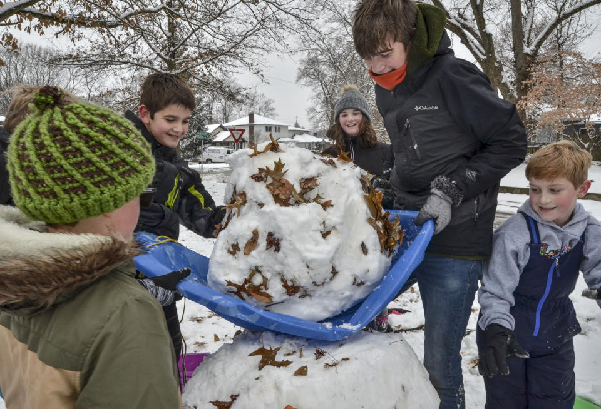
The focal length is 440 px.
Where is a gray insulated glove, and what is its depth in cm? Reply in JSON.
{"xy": [439, 203], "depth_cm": 150.3}
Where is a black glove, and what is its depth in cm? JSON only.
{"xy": [499, 351], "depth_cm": 154.6}
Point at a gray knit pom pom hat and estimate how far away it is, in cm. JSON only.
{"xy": [352, 101], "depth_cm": 275.4}
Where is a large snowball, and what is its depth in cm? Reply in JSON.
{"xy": [300, 233], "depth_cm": 137.7}
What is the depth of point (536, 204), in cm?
171.1
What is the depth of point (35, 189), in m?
0.972
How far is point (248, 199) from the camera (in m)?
1.477
